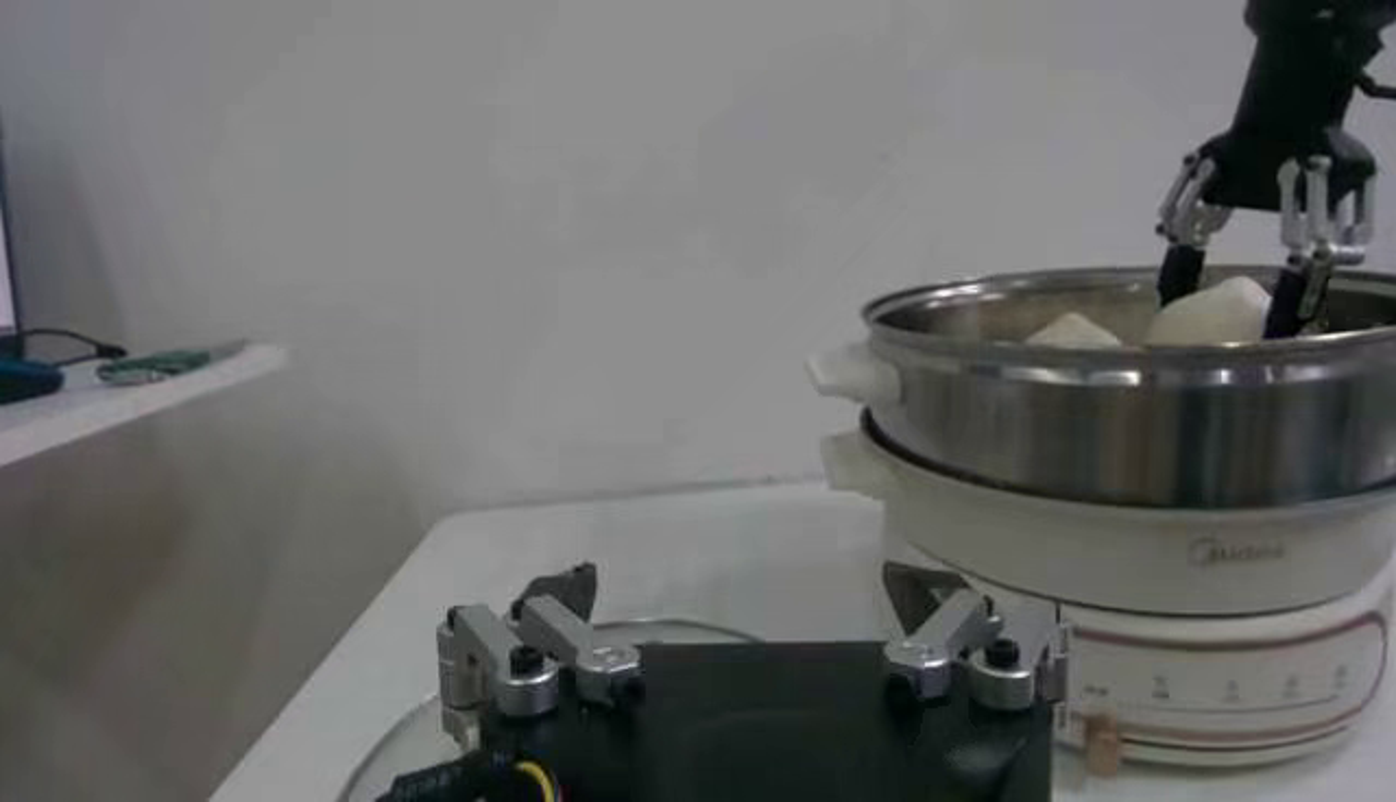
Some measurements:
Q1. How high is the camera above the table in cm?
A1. 29.2

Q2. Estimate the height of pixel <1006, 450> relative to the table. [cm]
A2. 16.9

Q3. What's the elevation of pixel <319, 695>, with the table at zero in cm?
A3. 0.0

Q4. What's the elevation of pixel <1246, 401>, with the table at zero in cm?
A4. 19.8

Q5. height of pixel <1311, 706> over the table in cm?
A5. 4.2

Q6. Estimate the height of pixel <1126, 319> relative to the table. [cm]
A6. 18.6

